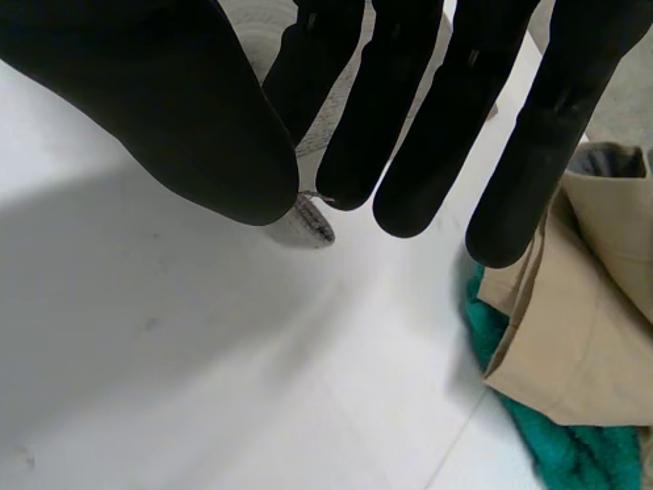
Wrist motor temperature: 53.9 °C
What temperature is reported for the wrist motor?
53.9 °C

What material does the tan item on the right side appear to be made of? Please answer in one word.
Fabric

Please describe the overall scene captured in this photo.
A black robotic hand reaches down from the top of the view over a white surface, with a small greyish item visible near its thumb and a fingertip. On the right lie a tan fabric item and a teal-green cloth. A greyish patterned item is partly visible behind the fingers.

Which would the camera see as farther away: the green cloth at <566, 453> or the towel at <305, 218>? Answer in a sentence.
Of the green cloth at <566, 453> and the towel at <305, 218>, the one sitting further away is the green cloth.

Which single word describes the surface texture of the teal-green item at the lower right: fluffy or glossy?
Fluffy

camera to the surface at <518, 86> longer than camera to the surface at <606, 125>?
No

